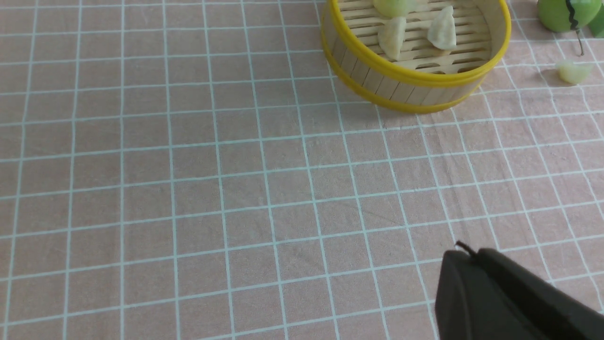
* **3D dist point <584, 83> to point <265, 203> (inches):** 19.5
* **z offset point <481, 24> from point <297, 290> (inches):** 5.0
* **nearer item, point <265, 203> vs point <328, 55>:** point <265, 203>
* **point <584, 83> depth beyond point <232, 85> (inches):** 4.3
